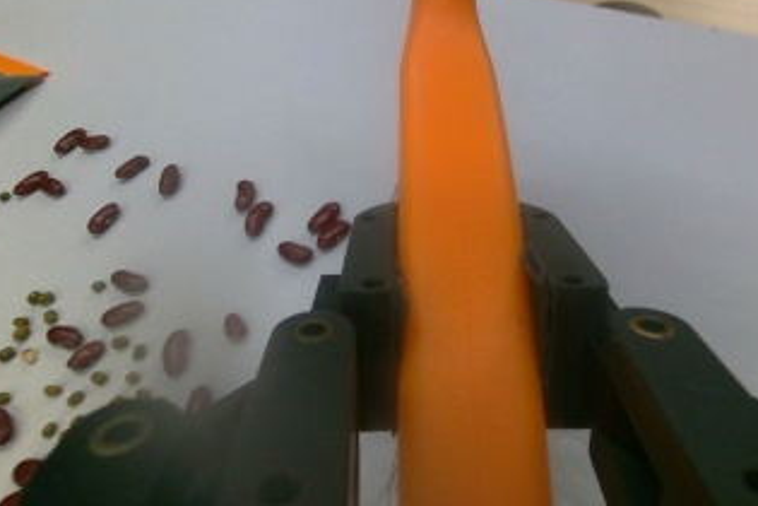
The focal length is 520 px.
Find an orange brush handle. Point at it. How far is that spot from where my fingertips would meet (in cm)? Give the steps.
Where the fingertips would meet: at (444, 255), depth ≈ 11.2 cm
Orange brush handle: at (470, 406), depth ≈ 7.4 cm
Forward = object depth − fingertip depth = 7.4 − 11.2 = -3.8 cm
Right of the fingertips ≈ 0.1 cm
Down from the fingertips ≈ 1.8 cm
Straight-line distance = √(forward² + right² + down²) = √((-3.8)² + 0.1² + 1.8²) = 4.2 cm
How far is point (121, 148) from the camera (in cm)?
25.3
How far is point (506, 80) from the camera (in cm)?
25.3
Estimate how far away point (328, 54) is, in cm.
28.0
